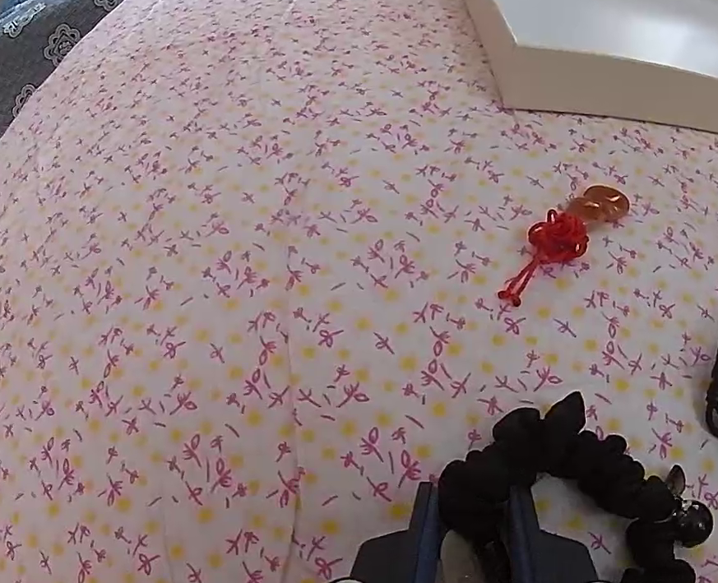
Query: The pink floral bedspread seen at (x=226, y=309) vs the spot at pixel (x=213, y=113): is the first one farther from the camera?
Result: No
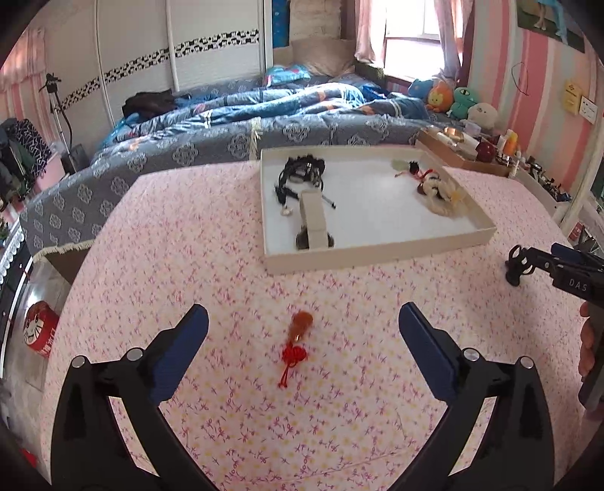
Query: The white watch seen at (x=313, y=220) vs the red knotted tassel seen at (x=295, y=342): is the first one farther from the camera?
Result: Yes
